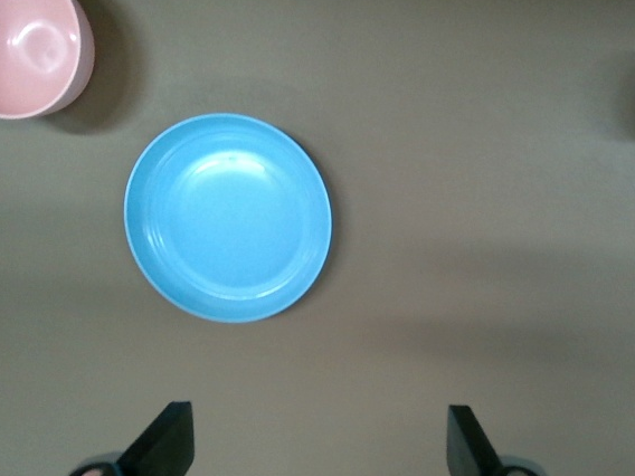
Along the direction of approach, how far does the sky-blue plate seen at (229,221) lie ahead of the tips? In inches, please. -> 10.8in
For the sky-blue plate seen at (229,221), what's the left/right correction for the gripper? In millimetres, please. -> 108mm to the left
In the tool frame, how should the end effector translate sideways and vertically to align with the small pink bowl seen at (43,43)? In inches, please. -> 10.6in to the left, 9.0in up
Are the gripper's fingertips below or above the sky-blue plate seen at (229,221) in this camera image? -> below
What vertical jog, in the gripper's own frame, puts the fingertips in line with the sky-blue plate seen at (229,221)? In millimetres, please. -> 64mm up
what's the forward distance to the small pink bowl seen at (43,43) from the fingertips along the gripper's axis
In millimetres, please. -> 259mm
